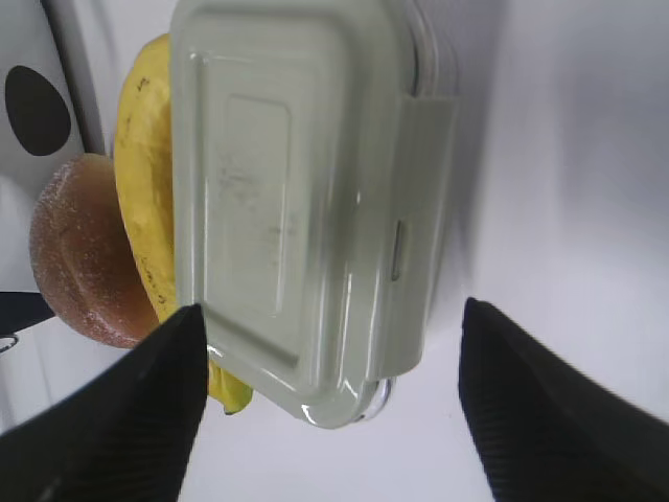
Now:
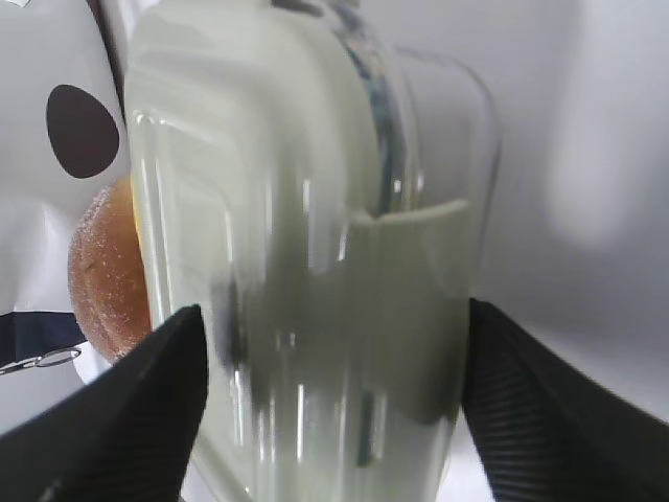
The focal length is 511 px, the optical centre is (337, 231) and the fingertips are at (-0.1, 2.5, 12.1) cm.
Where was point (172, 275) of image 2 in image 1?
[211, 189]
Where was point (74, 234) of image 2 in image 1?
[38, 206]
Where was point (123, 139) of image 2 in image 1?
[74, 123]
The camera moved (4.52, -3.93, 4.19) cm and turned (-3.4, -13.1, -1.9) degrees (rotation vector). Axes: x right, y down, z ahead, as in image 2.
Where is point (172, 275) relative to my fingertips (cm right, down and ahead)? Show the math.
Match in image 1: (211, 189)
Lens distortion: small
Without the rotation = (211, 189) rotated by (3.4, 13.1, 1.9) degrees = (332, 158)
Shift in x = 332 − 172 = 160 px
Pixels from centre = 332 − 337 = -5 px
Depth = (focal length × move right − pixels from centre × move ahead) / shift = (511 × 4.52 − (-5) × 4.19) / 160 = (2309.72 − (-20.95)) / 160 = 2330.67 / 160 = 14.6 cm
Right of the camera = (x − centre x) × depth / focal length = (172 − 337) × 14.6 / 511 = -4.7 cm
Down from the camera = (y − centre y) × depth / focal length = (275 − 231) × 14.6 / 511 = 1.3 cm
From the fingertips = (right, down, depth) − fingertips = (-4.7, 1.3, 14.6) − (-0.1, 2.5, 12.1) = (-4.6, -1.2, 2.5) cm
Is that point where the fingertips would close? no
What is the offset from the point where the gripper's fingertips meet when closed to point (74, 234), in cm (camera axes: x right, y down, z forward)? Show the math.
Match in image 1: (38, 206)
Lens distortion: small
Without the rotation = (38, 206) rotated by (3.4, 13.1, 1.9) degrees = (179, 172)
Shift in x = 179 − 74 = 105 px
Pixels from centre = 179 − 337 = -158 px
Depth = (focal length × move right − pixels from centre × move ahead) / shift = (511 × 4.52 − (-158) × 4.19) / 105 = (2309.72 − (-662.02)) / 105 = 2971.74 / 105 = 28.3 cm
Right of the camera ≈ -14.4 cm
Down from the camera ≈ 0.2 cm
From the fingertips = (right, down, depth) − fingertips = (-14.4, 0.2, 28.3) − (-0.1, 2.5, 12.1) = (-14.3, -2.3, 16.2) cm
Is that point where the fingertips would close? no
